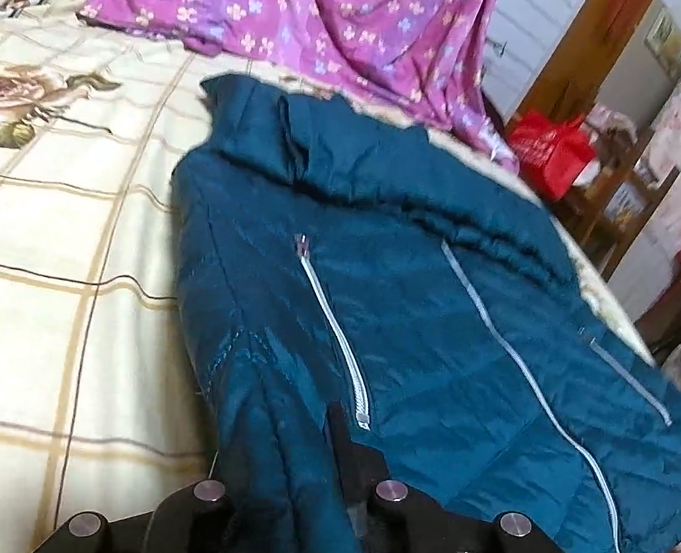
viewer distance to the teal jacket at pixel (432, 308) (centimetres): 29
pixel (46, 68) depth from viewpoint (centimetres): 38
distance from camera to pixel (414, 247) (centimetres): 34
depth reading for pixel (218, 544) (centimetres): 7
